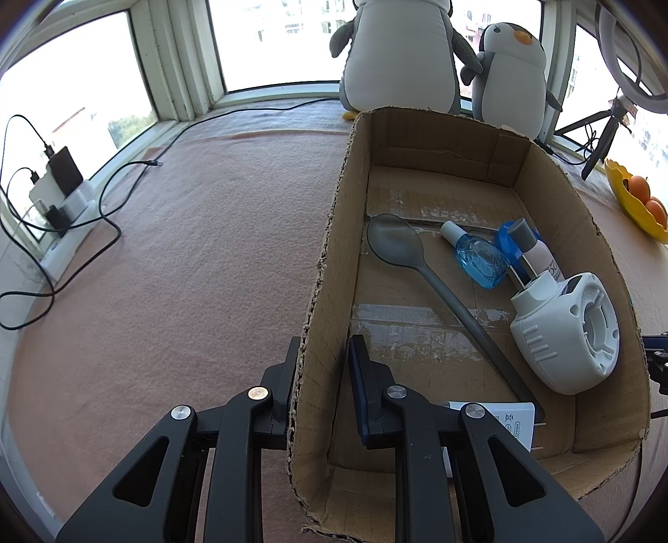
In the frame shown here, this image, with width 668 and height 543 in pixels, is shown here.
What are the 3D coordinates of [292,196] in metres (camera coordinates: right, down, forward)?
(-0.032, -0.071, 0.214)

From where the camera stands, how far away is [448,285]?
14.8cm

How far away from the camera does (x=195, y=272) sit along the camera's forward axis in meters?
0.17

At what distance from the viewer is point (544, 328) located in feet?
0.29

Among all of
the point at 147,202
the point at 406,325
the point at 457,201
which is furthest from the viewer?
the point at 147,202

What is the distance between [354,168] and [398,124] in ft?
0.32

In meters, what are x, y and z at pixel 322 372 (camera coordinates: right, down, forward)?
(-0.002, 0.033, 0.087)

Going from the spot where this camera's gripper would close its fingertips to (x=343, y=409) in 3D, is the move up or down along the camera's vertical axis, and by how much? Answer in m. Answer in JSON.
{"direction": "down", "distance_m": 0.029}

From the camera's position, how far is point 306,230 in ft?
0.62

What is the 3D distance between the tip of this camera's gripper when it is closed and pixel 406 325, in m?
0.04

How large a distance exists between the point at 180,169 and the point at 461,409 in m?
0.36

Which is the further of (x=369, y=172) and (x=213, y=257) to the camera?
(x=369, y=172)

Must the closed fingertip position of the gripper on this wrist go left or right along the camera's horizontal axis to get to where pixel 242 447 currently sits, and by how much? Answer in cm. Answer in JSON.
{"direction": "left", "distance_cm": 2.3}

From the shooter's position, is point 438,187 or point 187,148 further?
point 187,148

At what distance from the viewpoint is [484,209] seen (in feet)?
0.61

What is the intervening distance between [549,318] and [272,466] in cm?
15.2

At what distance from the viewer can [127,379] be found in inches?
4.92

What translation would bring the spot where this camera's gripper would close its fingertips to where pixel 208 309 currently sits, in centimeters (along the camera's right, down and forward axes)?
(-7.8, -1.5, 2.4)

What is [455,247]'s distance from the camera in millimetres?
159

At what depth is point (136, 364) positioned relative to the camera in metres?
0.13

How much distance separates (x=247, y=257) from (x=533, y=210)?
24.8 cm

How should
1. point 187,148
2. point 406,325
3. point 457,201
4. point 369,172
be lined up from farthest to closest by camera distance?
point 187,148 > point 369,172 > point 457,201 > point 406,325

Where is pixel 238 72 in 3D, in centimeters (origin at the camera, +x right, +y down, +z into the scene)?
(-19.3, -43.8, 39.2)

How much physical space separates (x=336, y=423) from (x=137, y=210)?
0.985ft

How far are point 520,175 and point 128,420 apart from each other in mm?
381

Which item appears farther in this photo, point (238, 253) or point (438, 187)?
point (438, 187)

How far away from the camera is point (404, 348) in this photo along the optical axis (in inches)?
5.03
